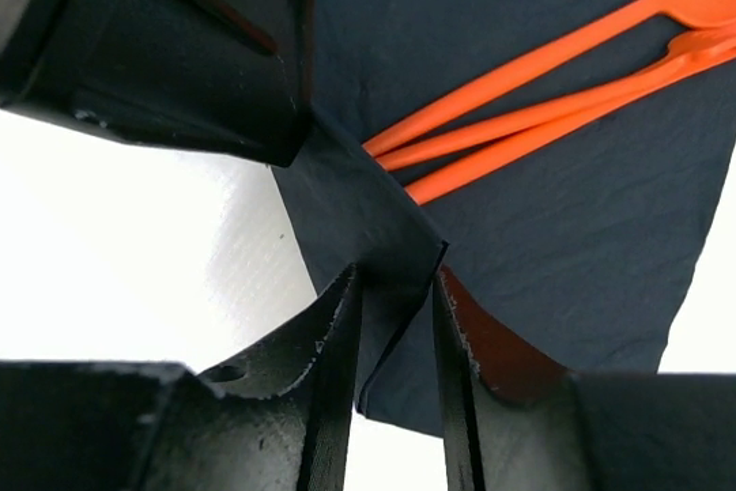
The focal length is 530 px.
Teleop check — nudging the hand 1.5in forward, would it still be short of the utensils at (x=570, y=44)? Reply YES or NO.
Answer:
YES
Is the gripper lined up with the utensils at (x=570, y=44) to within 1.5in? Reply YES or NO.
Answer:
NO
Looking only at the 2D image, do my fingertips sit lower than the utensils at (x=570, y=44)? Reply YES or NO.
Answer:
YES
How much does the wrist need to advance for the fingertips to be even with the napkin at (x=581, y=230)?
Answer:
1.5in
